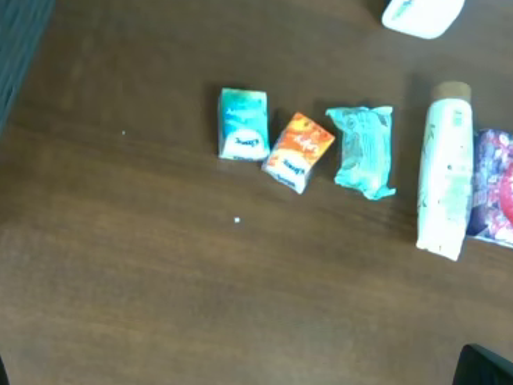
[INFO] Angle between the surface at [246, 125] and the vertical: 88 deg
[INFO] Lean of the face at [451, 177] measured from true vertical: 80 deg
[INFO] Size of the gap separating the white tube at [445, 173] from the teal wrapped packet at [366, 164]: 3.9 cm
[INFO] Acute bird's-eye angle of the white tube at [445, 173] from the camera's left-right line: 83 deg
